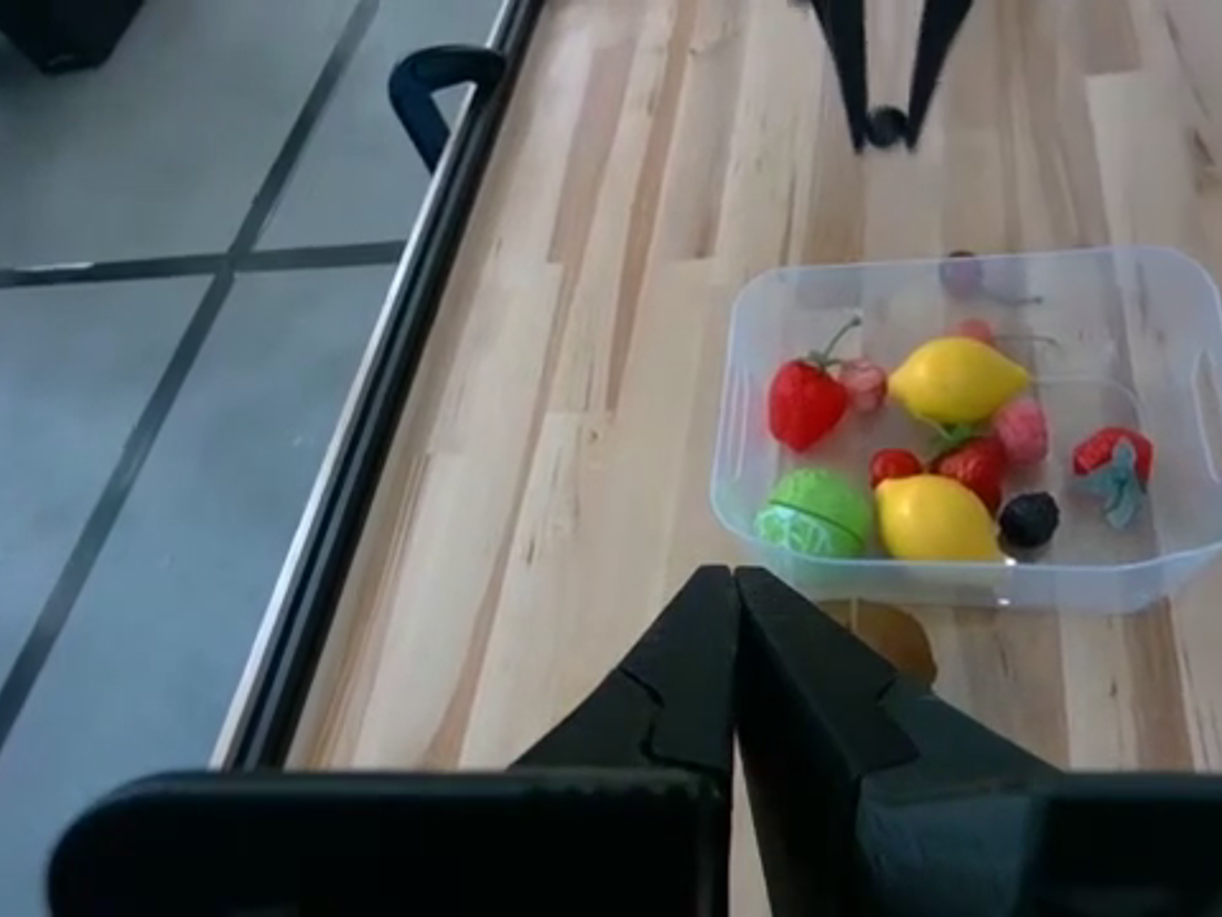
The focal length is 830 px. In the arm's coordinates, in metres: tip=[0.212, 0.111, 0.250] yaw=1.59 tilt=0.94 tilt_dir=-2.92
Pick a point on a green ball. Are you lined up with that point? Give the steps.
Green ball: pixel (818, 510)
Going straight down, the gripper lands at: (871, 857)
Error right in the picture ≈ -0.005 m
Error up in the picture ≈ 0.142 m
Picture right, in the arm's axes = (cos(yaw), sin(yaw)) = (cos(1.59), sin(1.59)) = (-0.019, 1.000)
Picture up, in the arm's axes = (-sin(yaw), cos(yaw)) = (-1.000, -0.019)
Move = error right * picture right + error up * picture up = -0.005 * (-0.019, 1.000) + 0.142 * (-1.000, -0.019) = (-0.142, -0.008) m
Target = tip + move = (0.212, 0.111) + (-0.142, -0.008) = (0.070, 0.103) m
Length of the move = sqrt((-0.142)^2 + (-0.008)^2) = 0.142 m
Lined up (within 0.02 m)? 0.142 >= 0.02, so no
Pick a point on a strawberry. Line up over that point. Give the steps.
Strawberry: pixel (810, 403)
Going straight down, the gripper lands at: (871, 857)
Error right in the picture ≈ -0.005 m
Error up in the picture ≈ 0.210 m
Picture right, in the arm's axes = (cos(yaw), sin(yaw)) = (cos(1.59), sin(1.59)) = (-0.019, 1.000)
Picture up, in the arm's axes = (-sin(yaw), cos(yaw)) = (-1.000, -0.019)
Move = error right * picture right + error up * picture up = -0.005 * (-0.019, 1.000) + 0.210 * (-1.000, -0.019) = (-0.210, -0.009) m
Target = tip + move = (0.212, 0.111) + (-0.210, -0.009) = (0.002, 0.102) m
Length of the move = sqrt((-0.210)^2 + (-0.009)^2) = 0.210 m
Lined up already (within 0.02 m)? 0.210 >= 0.02, so no
